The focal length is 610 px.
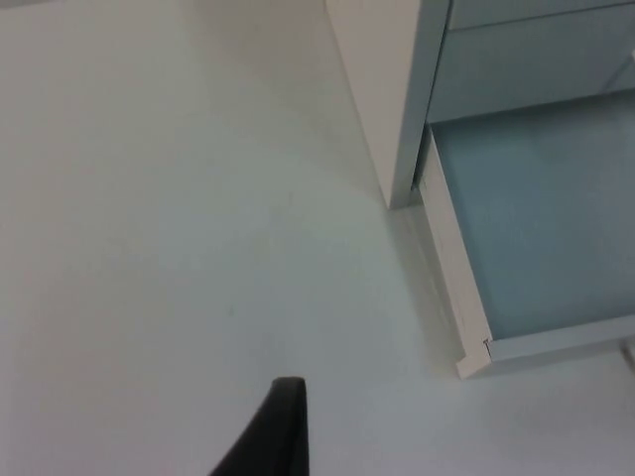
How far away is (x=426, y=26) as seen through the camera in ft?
0.979

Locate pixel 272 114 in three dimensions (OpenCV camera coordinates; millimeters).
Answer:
(-42, -114, 517)

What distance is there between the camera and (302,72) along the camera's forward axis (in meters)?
0.538

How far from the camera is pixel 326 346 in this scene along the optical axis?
42.0cm

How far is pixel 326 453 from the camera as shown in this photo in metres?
0.388

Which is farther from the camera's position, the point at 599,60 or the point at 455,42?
the point at 599,60

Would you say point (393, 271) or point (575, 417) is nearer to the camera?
point (575, 417)

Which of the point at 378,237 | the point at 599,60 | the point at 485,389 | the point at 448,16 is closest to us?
the point at 448,16

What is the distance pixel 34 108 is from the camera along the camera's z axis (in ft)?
1.719

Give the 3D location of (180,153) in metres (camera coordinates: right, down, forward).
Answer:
(-0.116, -0.078, 0.500)

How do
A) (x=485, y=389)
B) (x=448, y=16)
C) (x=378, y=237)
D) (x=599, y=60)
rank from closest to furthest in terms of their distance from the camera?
(x=448, y=16), (x=599, y=60), (x=485, y=389), (x=378, y=237)

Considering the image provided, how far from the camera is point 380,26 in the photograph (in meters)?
0.372

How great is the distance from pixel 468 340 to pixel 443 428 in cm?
5.9

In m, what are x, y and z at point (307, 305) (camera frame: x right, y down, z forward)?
(-0.010, 0.041, 0.435)

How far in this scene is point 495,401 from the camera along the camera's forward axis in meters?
0.401

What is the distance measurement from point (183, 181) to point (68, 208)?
3.51 inches

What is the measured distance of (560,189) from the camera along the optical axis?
0.463 metres

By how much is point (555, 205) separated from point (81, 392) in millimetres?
361

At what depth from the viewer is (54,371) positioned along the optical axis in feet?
1.365

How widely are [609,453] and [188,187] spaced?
0.351 m

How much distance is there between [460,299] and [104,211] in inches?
10.91

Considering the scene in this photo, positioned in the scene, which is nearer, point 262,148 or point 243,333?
point 243,333

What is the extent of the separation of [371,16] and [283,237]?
168mm
